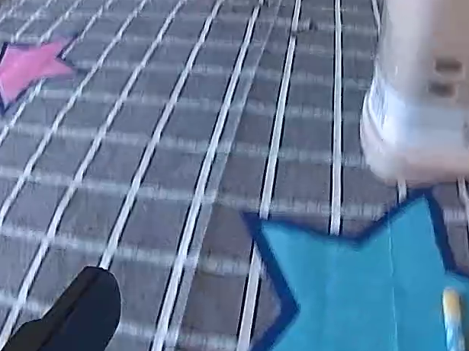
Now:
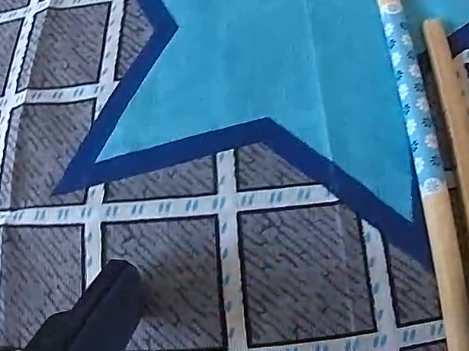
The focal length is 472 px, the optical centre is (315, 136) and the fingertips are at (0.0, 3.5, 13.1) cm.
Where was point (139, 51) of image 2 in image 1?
[270, 322]
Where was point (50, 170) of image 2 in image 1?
out of view
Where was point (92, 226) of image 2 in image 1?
out of view
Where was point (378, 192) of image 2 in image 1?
out of view
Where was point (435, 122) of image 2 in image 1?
out of view
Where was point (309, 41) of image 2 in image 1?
[394, 336]
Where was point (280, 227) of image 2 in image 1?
out of view
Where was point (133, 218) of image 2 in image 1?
out of view
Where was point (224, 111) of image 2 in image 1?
out of view
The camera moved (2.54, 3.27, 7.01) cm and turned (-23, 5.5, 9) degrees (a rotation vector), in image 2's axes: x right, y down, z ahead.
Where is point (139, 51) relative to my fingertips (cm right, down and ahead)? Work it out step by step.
Same point in image 1: (270, 322)
Lens distortion: too large to triangulate
Depth ≈ 15.0 cm
Right of the camera ≈ -5.9 cm
Down from the camera ≈ -2.9 cm
Offset = (right, down, depth) - fingertips = (-5.9, -2.9, 15.0) - (0.0, 3.5, 13.1) = (-5.9, -6.4, 1.9) cm
Would the fingertips close on that exact spot? no
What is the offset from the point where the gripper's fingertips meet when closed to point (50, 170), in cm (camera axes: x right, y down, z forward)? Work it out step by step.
Same point in image 1: out of view, so can't triangulate
Depth ≈ 12.9 cm
Right of the camera ≈ -8.2 cm
Down from the camera ≈ 1.1 cm
Offset = (right, down, depth) - fingertips = (-8.2, 1.1, 12.9) - (0.0, 3.5, 13.1) = (-8.2, -2.4, -0.2) cm
Would the fingertips close on that exact spot? no
